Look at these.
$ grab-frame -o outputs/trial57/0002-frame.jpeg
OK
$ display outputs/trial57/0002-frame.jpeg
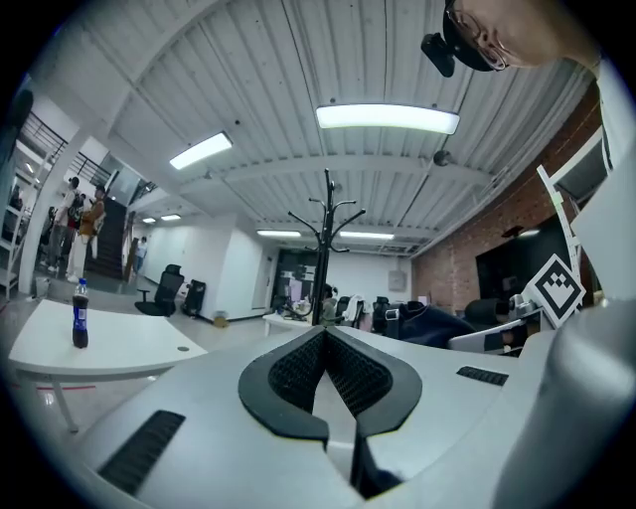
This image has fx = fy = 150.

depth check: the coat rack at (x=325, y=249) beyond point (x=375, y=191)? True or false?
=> False
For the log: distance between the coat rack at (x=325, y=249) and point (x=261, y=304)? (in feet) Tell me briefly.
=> About 15.8 feet apart.
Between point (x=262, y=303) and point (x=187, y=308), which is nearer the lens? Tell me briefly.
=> Point (x=187, y=308), it seems.
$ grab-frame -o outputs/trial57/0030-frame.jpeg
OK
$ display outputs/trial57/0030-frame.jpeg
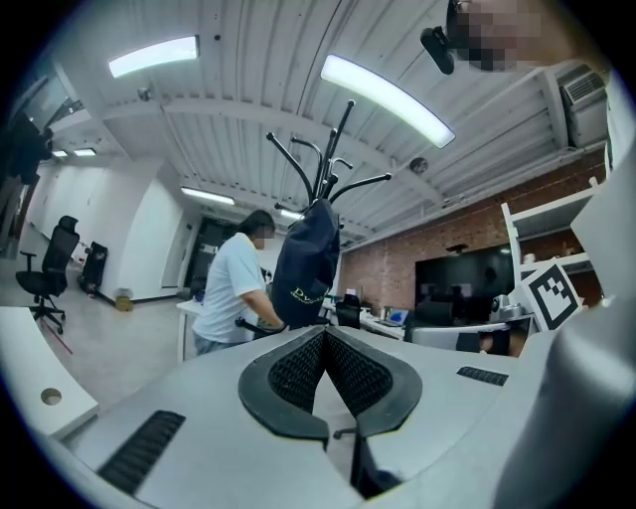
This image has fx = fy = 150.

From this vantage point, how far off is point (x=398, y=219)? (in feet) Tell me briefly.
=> Depth: 10.2 feet.
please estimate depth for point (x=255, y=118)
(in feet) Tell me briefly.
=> Close to 4.0 feet.
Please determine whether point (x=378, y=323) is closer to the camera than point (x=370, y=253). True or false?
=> True
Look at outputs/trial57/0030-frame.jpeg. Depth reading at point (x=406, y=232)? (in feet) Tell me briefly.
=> Depth: 9.0 feet.
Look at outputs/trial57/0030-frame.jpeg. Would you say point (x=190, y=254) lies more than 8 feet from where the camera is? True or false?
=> True
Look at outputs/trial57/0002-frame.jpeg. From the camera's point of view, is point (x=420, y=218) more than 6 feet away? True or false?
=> True
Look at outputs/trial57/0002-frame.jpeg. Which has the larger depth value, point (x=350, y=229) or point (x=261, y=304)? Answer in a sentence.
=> I'd go with point (x=261, y=304).
